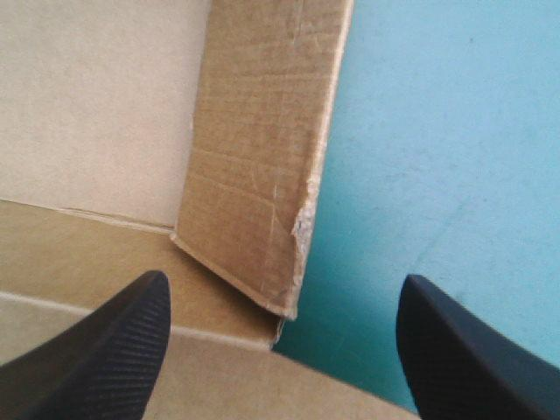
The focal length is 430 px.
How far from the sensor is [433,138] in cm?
24.6

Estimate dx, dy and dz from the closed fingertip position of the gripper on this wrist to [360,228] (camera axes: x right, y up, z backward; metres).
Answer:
(0.046, 0.009, -0.130)

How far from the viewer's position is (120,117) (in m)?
0.256

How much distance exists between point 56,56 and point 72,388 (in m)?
0.240

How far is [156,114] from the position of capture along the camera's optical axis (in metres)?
0.255

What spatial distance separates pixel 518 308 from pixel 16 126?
12.27 inches

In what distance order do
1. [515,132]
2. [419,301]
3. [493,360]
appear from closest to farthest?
1. [493,360]
2. [419,301]
3. [515,132]

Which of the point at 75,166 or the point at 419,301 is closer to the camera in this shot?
the point at 419,301

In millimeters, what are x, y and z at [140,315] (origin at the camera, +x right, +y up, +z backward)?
(-31, -28, -98)

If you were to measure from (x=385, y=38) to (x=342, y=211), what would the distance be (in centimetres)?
10.1

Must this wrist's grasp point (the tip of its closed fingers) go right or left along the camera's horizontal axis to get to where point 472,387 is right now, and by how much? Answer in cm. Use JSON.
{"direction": "right", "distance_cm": 3.4}

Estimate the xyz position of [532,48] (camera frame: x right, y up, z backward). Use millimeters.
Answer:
(138, 77, -238)

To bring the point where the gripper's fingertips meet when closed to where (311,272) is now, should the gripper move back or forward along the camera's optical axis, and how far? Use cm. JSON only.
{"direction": "forward", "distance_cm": 13.3}

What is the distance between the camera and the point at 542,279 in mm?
246

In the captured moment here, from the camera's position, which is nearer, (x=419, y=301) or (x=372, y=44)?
(x=419, y=301)

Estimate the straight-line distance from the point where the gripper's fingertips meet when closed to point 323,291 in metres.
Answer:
0.138

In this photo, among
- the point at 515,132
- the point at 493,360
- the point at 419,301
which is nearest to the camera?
the point at 493,360

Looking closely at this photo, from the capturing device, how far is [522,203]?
24.4 centimetres

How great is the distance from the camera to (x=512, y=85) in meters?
0.241

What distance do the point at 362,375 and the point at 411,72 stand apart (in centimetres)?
17.7

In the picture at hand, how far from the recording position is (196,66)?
0.251 meters

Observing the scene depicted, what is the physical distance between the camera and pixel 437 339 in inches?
3.75

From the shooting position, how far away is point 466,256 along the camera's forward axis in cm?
24.8

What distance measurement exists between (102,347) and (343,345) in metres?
0.199

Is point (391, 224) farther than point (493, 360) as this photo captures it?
Yes

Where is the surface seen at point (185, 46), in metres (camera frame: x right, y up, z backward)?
(-0.054, 0.083, -0.252)

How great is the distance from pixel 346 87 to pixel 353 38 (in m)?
0.027
